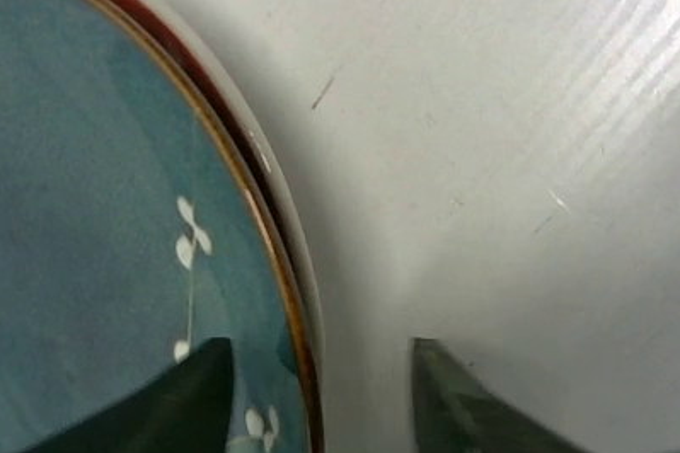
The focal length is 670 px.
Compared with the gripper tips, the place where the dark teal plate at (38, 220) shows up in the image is higher.
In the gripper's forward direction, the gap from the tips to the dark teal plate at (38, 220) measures 2.2 inches.
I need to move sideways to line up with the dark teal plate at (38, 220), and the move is 3.3 inches to the left.
